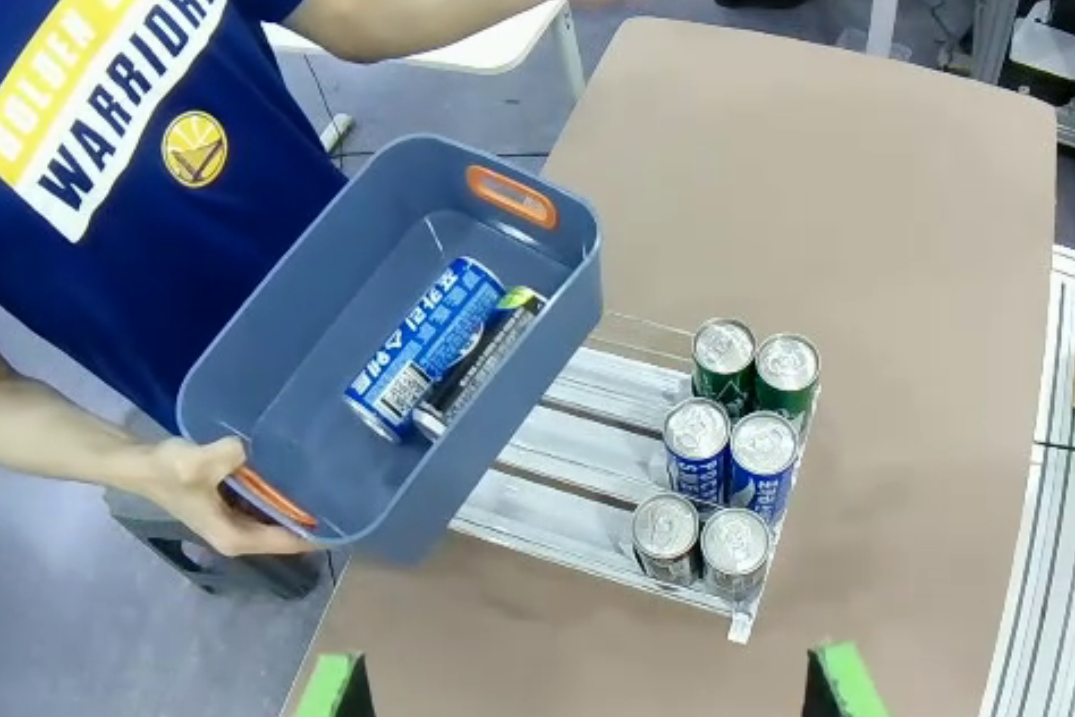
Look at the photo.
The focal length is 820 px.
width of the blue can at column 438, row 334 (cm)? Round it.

Approximately 5 cm.

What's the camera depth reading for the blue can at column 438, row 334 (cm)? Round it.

Roughly 58 cm from the viewpoint.

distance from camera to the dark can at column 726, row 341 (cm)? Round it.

65 cm or so.

